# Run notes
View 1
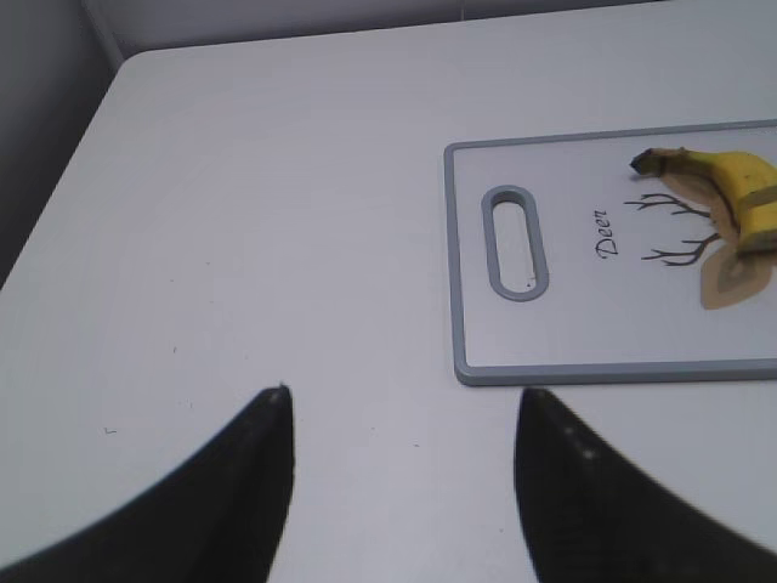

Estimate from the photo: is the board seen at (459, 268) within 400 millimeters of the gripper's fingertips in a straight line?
yes
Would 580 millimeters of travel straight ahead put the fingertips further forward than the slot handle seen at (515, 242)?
yes
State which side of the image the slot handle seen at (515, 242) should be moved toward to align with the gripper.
left
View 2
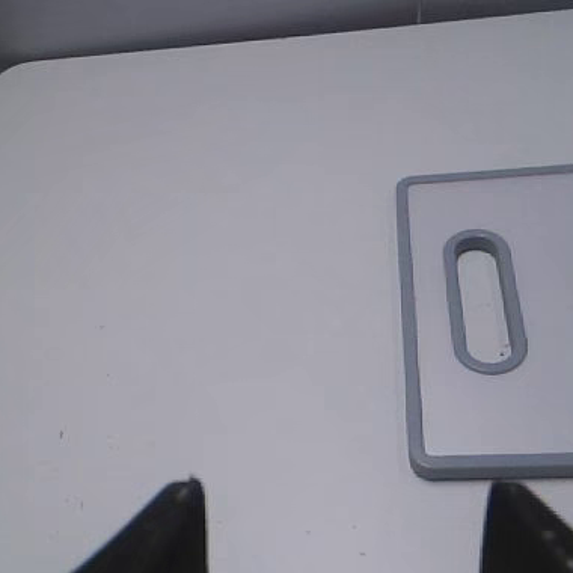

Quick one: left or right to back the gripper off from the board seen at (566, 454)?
left
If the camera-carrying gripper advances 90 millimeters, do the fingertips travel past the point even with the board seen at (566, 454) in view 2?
no
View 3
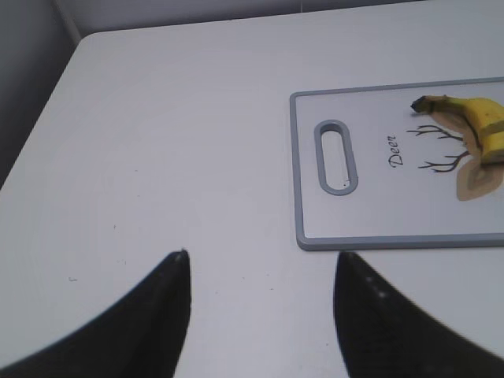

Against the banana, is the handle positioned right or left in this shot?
left
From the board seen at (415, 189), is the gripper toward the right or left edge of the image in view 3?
left
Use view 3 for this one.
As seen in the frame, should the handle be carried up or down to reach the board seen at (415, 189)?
down
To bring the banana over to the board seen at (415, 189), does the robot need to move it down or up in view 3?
down
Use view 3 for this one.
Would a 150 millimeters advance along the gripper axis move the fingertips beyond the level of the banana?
no
